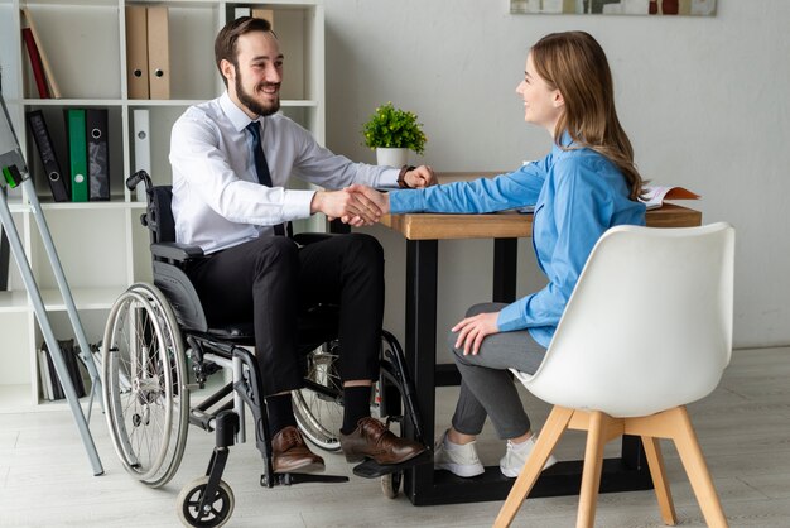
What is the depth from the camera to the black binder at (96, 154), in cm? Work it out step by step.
Opposite edges: (96, 108), (99, 201)
Actual size parallel to the image plane: about 28.9 cm
Size in the image = sqrt((99 - 96)^2 + (201 - 108)^2) = 93 px
Focal length: about 1080 px
Depth = focal length * actual size / size in the image = 1080 * 28.9 / 93 = 335.6 cm
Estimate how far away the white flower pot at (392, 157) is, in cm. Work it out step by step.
Opposite edges: (375, 156), (408, 158)
Actual size parallel to the image plane: about 10.4 cm
Size in the image = sqrt((408 - 375)^2 + (158 - 156)^2) = 33 px
Depth = focal length * actual size / size in the image = 1080 * 10.4 / 33 = 340.4 cm
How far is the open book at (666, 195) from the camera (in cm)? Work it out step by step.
Opposite edges: (640, 197), (700, 197)
Actual size parallel to the image plane: about 14.4 cm
Size in the image = 700 - 640 = 60 px
Depth = focal length * actual size / size in the image = 1080 * 14.4 / 60 = 259.2 cm
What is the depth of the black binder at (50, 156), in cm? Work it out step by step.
Opposite edges: (32, 110), (63, 201)
Actual size parallel to the image plane: about 29.9 cm
Size in the image = sqrt((63 - 32)^2 + (201 - 110)^2) = 96 px
Depth = focal length * actual size / size in the image = 1080 * 29.9 / 96 = 336.4 cm
